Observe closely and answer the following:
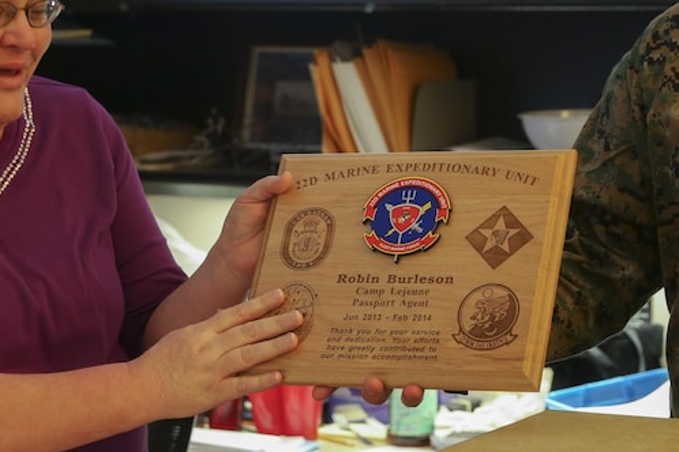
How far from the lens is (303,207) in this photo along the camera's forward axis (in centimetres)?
177

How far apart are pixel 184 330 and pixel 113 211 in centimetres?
31

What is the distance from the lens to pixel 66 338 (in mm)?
1750

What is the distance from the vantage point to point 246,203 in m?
1.81

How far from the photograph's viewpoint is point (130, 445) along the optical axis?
1.82 m

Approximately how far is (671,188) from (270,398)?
1.29 m

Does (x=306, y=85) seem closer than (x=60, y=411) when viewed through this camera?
No

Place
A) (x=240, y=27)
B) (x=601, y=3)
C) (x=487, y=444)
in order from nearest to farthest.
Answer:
(x=487, y=444)
(x=601, y=3)
(x=240, y=27)

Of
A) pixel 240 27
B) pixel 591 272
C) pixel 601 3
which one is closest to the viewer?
pixel 591 272

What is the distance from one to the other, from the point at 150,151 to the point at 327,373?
6.16ft

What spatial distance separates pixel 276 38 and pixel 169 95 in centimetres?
31

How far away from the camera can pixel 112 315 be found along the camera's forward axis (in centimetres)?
183

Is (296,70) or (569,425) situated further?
(296,70)

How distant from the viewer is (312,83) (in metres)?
3.30

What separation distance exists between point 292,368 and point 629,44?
70.1 inches

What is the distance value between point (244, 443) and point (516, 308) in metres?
1.36

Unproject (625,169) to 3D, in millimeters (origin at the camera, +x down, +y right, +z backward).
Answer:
(-68, 343, -1910)

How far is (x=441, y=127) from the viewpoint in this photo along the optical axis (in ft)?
10.7

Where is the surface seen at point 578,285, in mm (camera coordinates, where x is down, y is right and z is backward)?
(70, 283, -1884)

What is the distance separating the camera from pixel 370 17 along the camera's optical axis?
3431 mm

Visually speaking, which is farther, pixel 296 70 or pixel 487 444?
pixel 296 70

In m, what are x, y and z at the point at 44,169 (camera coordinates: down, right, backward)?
(-0.06, -0.33, -1.81)

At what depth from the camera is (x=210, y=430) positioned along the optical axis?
9.90 feet
